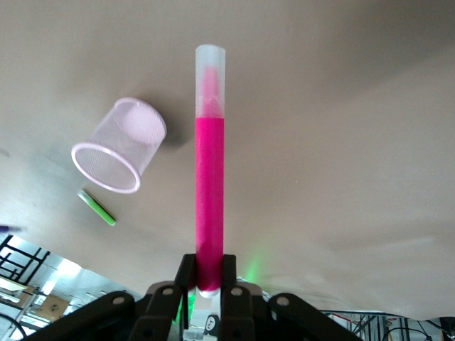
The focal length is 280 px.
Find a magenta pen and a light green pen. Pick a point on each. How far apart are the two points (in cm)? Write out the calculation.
Magenta pen: pixel (210, 56), depth ≈ 13.2 cm
Light green pen: pixel (90, 202), depth ≈ 63.8 cm
Difference in the image plane ≈ 33.9 cm
Depth difference = 63.8 − 13.2 = 50.6 cm
Distance = √(difference in the image plane² + depth difference²) = √(33.9² + 50.6²) = 60.9 cm
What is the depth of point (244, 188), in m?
0.46
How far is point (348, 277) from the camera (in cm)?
60.8
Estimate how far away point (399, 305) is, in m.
0.65
